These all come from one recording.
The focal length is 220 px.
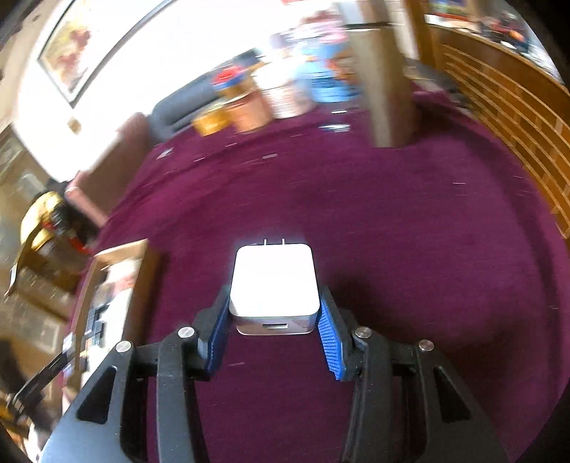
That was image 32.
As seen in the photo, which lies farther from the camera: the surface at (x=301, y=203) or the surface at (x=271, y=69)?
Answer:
It would be the surface at (x=271, y=69).
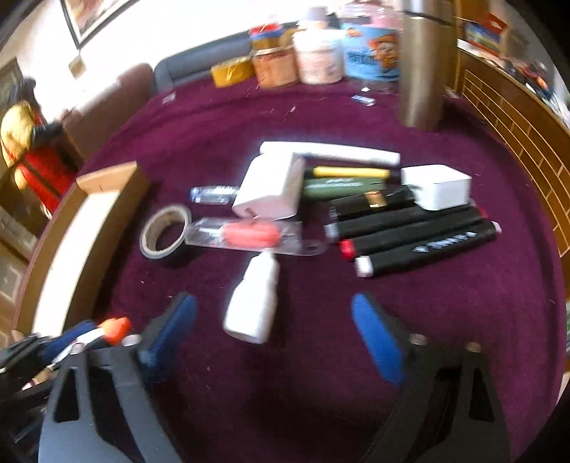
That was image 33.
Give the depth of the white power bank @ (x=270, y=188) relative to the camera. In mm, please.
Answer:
It's 152 mm away.
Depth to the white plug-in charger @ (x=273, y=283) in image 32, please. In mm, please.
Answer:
Somewhere near 111 mm.
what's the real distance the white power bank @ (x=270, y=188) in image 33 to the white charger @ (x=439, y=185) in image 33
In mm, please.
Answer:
It comes to 128 mm.
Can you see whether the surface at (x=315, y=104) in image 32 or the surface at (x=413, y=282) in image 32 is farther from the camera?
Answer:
My answer is the surface at (x=315, y=104) in image 32.
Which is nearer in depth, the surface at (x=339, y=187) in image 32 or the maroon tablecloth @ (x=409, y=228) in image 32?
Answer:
The nearer one is the maroon tablecloth @ (x=409, y=228) in image 32.
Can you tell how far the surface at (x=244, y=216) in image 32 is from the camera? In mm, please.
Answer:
Around 273 mm.
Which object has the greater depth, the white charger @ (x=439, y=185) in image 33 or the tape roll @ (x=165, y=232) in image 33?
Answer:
That's the tape roll.
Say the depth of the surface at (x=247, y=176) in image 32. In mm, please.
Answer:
About 320 mm.
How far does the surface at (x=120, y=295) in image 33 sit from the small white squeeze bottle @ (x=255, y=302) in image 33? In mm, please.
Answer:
The distance is about 143 mm.
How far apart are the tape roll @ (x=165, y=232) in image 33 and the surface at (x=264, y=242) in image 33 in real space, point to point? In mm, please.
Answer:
Just about 107 mm.
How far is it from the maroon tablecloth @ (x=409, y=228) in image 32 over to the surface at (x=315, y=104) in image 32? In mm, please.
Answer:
Estimated: 291 mm.
